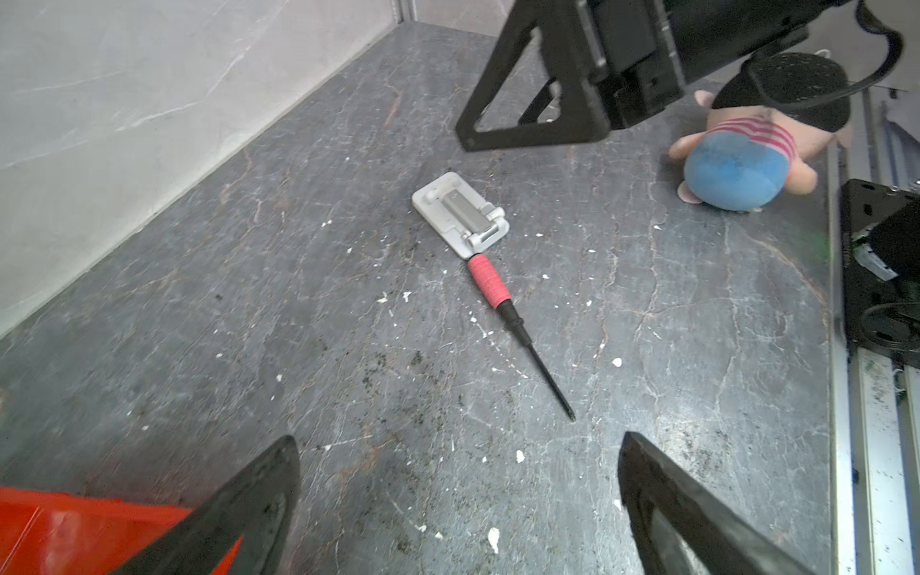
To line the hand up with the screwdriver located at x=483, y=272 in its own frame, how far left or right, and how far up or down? right: 2.7 cm; down: 5.1 cm
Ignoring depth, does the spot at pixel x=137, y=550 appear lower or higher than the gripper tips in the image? lower
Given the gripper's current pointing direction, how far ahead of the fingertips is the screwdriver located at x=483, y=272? 21.9 cm
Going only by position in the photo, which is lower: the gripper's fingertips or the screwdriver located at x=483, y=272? the gripper's fingertips
